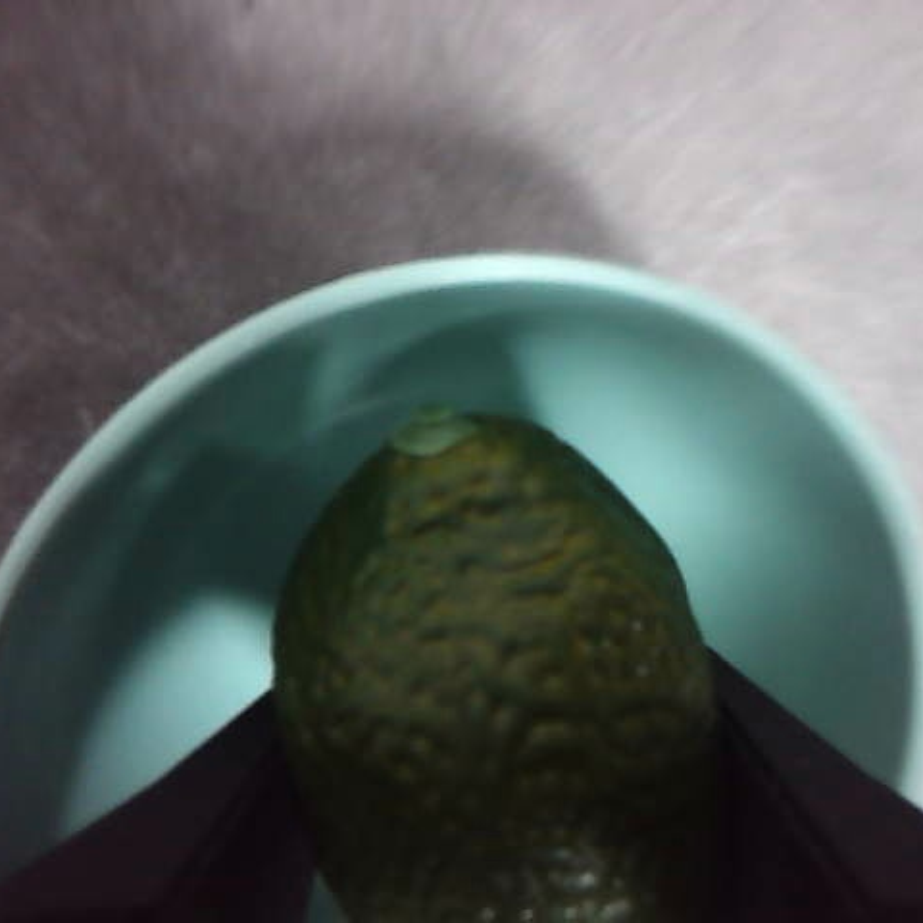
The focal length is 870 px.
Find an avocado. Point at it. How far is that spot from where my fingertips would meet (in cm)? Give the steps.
Where the fingertips would meet: pixel (523, 672), depth: about 12.3 cm
Avocado: pixel (495, 700), depth: about 7.4 cm
Ahead = object depth - fingertip depth = 7.4 - 12.3 = -4.9 cm
Right of the fingertips: about -0.3 cm
Down from the fingertips: about -0.9 cm
Straight-line distance = sqrt(ahead^2 + right^2 + down^2) = sqrt((-4.9)^2 + (-0.3)^2 + (-0.9)^2) = 5.0 cm
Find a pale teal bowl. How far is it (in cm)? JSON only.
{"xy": [124, 623], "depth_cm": 11.8}
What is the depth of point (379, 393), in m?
0.124
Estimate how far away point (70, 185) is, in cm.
13.2
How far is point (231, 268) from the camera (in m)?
0.140
